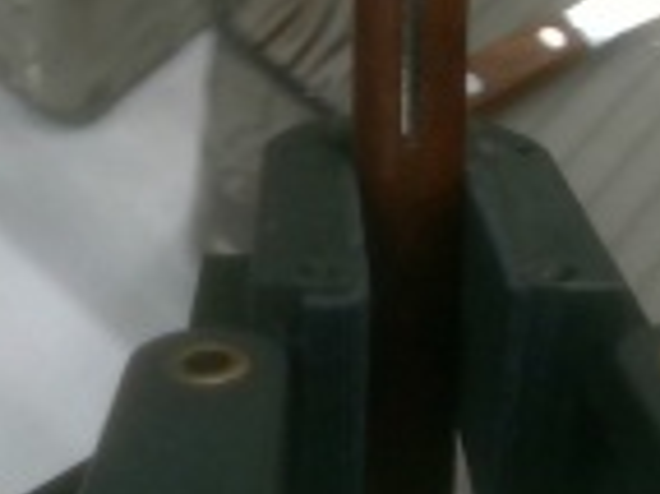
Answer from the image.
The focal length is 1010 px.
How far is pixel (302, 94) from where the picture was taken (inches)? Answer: 5.2in
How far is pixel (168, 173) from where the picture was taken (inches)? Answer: 8.5in
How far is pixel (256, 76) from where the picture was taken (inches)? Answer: 5.7in
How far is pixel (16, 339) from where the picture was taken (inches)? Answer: 7.7in
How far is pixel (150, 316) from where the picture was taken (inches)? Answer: 8.0in
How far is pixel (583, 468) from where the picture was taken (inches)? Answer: 2.9in
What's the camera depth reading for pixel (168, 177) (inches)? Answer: 8.5in
